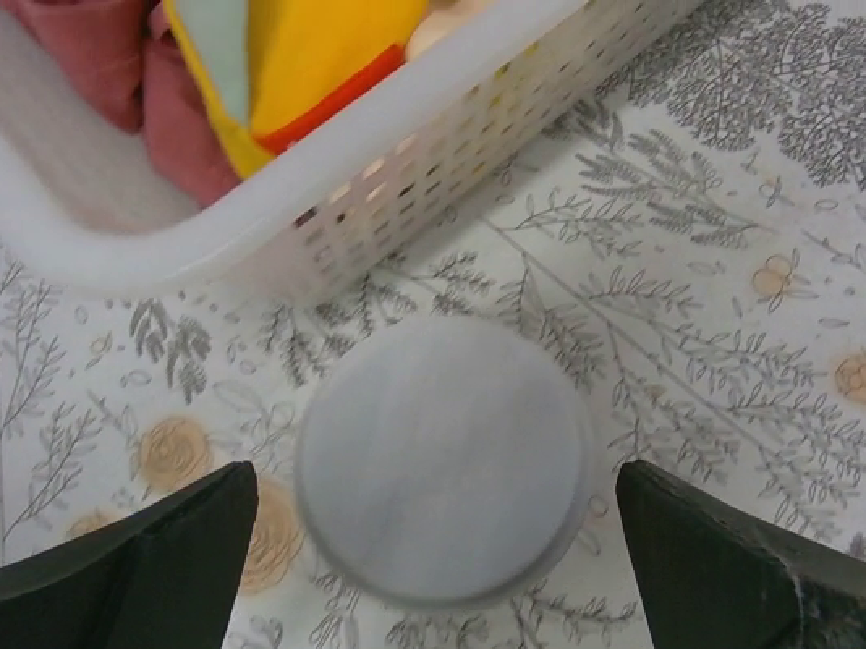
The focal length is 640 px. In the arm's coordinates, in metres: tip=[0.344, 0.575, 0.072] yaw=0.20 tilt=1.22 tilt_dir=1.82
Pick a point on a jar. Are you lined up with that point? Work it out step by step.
Jar: pixel (444, 458)
Spot straight below the gripper: (438, 475)
Gap right in the picture ≈ 0.003 m
Gap up in the picture ≈ -0.001 m
Picture right, in the arm's axes = (cos(yaw), sin(yaw)) = (cos(0.20), sin(0.20)) = (0.980, 0.199)
Picture up, in the arm's axes = (-sin(yaw), cos(yaw)) = (-0.199, 0.980)
Move = gap right × picture right + gap up × picture up = 0.003 × (0.980, 0.199) + (-0.001) × (-0.199, 0.980) = (0.003, 0.000) m
Goal = tip + move = (0.344, 0.575) + (0.003, 0.000) = (0.347, 0.575) m
Distance to move = √(0.003² + 0.000²) = 0.003 m
Lined up (within 0.02 m)? 0.003 < 0.02, so yes
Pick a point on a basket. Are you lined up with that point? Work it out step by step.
Basket: pixel (452, 154)
Spot straight below the gripper: (438, 475)
Gap right in the picture ≈ 0.002 m
Gap up in the picture ≈ 0.097 m
Picture right, in the arm's axes = (cos(yaw), sin(yaw)) = (cos(0.20), sin(0.20)) = (0.980, 0.199)
Picture up, in the arm's axes = (-sin(yaw), cos(yaw)) = (-0.199, 0.980)
Move = gap right × picture right + gap up × picture up = 0.002 × (0.980, 0.199) + 0.097 × (-0.199, 0.980) = (-0.017, 0.095) m
Goal = tip + move = (0.344, 0.575) + (-0.017, 0.095) = (0.327, 0.670) m
Distance to move = √((-0.017)² + 0.095²) = 0.097 m
Lined up (within 0.02 m)? 0.097 ≥ 0.02, so no
